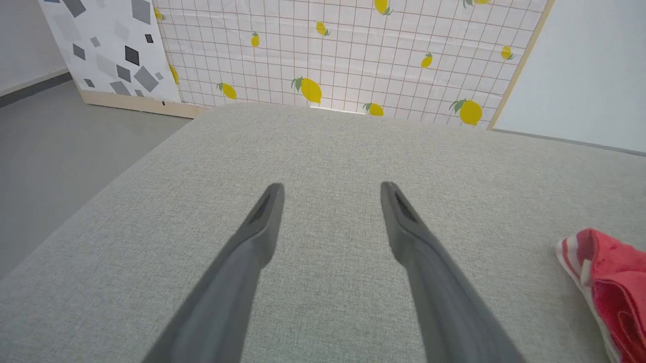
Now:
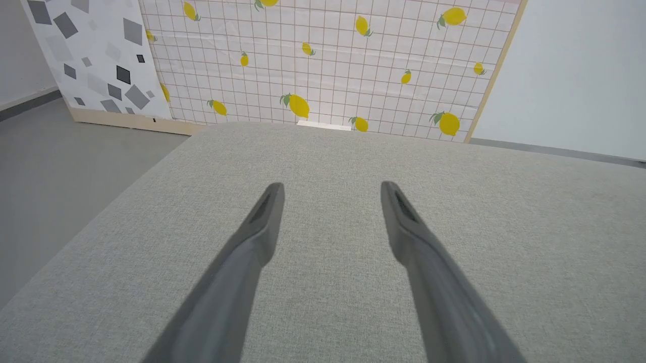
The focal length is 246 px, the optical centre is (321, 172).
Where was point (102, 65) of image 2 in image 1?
[111, 45]
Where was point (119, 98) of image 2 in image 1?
[128, 79]
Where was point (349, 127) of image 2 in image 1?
[363, 113]
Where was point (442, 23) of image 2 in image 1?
[469, 1]
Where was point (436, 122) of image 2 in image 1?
[456, 110]
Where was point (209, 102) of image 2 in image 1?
[218, 85]
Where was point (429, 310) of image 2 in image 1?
on the gripper
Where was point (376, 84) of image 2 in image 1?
[394, 68]
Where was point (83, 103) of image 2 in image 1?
[92, 84]
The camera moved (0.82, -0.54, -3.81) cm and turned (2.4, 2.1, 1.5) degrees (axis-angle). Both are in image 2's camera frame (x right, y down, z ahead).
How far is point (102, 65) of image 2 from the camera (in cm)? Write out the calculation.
In image 1: (111, 45)
Lens distortion: too large to triangulate
Depth by eye ≈ 98.8 cm
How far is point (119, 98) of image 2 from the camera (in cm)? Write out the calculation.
In image 1: (128, 79)
Lens distortion: small
Without the rotation = (128, 79) rotated by (-2.4, -2.1, -1.5) degrees = (114, 93)
Shift in x = 114 - 119 = -5 px, too small to triangulate
Depth by eye ≈ 107.3 cm
